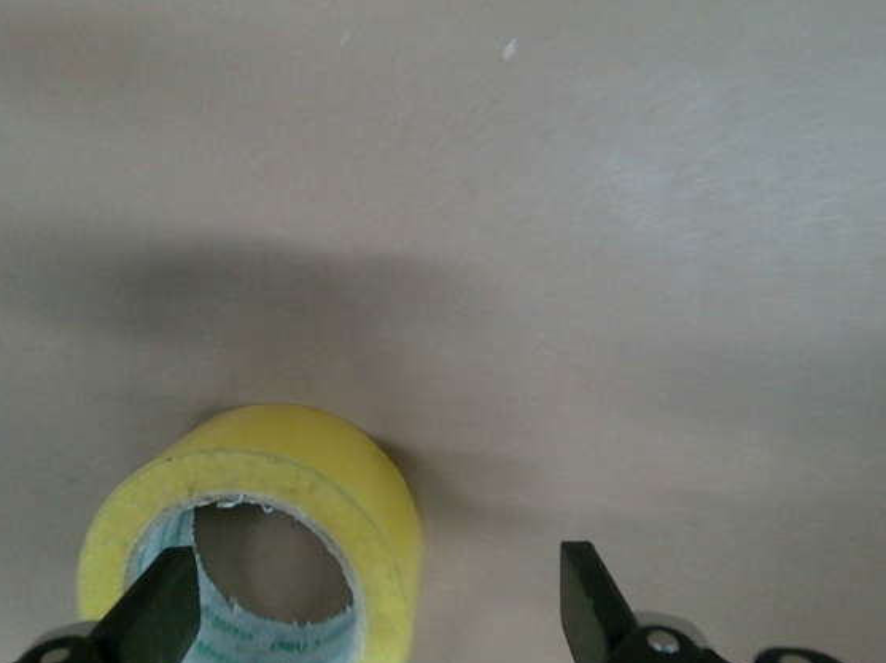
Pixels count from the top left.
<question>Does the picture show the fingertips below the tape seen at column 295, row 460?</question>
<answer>yes</answer>
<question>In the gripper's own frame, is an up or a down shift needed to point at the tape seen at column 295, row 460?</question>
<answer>up</answer>
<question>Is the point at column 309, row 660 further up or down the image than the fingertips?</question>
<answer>down</answer>
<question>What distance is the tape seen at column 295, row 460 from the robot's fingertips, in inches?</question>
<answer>1.4</answer>
